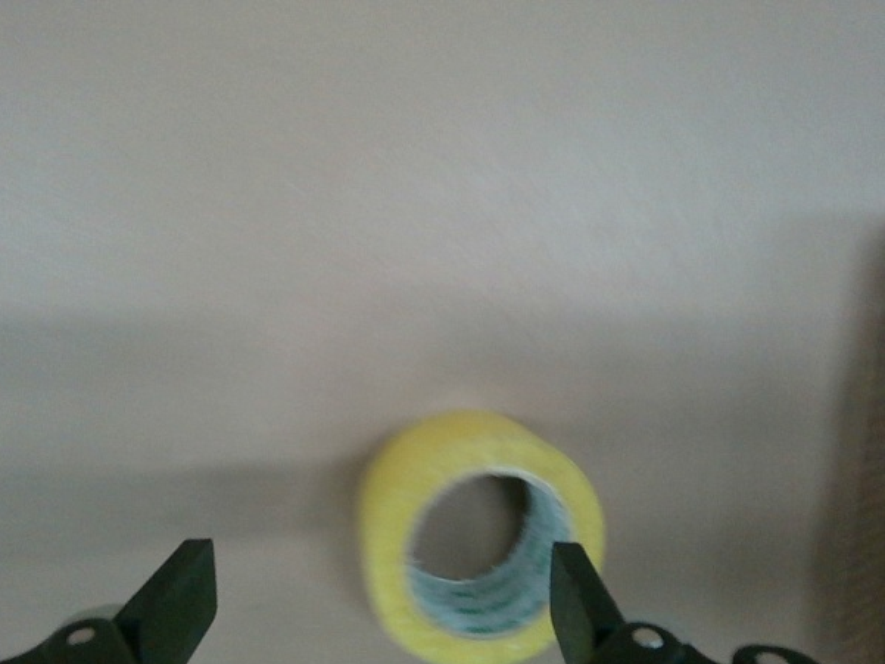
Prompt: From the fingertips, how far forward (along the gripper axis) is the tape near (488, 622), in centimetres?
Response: 9.6 centimeters.

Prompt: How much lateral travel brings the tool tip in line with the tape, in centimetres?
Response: 4.3 centimeters right.

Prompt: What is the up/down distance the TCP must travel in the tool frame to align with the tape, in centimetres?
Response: 6.9 centimeters down.

